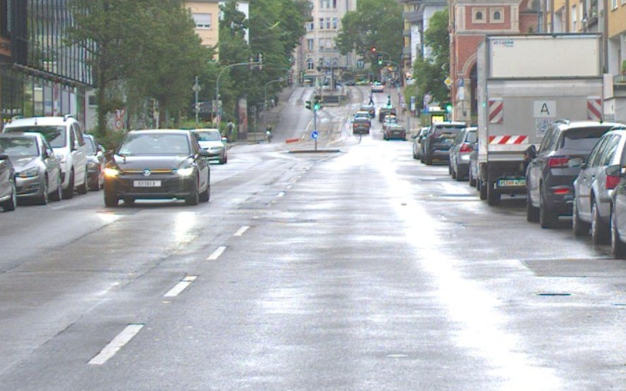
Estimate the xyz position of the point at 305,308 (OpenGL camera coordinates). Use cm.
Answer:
(-6, -89, -1919)

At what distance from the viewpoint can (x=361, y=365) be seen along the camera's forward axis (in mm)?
14306

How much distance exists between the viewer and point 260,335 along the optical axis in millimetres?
16581

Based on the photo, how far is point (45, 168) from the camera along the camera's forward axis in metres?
46.9

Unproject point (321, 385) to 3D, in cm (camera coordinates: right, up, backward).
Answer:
(5, -106, -1359)

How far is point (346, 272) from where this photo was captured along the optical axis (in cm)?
2367

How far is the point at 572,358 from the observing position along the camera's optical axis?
14.9 m

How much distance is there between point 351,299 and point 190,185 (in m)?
26.1

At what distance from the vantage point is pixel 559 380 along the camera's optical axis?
534 inches

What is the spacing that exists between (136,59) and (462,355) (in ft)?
206

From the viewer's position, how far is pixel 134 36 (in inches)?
3021

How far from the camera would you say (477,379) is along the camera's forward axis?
1356 cm

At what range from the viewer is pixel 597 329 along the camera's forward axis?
16.9m

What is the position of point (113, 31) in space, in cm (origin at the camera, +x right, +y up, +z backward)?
(-620, 509, -7475)
